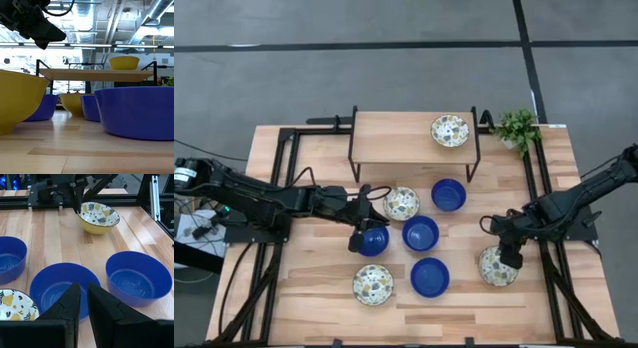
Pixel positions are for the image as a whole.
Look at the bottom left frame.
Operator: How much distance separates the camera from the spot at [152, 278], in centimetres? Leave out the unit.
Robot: 35.2
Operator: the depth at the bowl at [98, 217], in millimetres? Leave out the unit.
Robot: 509
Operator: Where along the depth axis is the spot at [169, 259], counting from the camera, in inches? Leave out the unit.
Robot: 16.8
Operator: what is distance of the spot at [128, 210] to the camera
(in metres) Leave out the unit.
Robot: 0.623
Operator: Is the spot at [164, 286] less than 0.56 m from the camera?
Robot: yes
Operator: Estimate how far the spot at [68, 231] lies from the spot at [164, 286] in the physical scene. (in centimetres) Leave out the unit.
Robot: 30.0
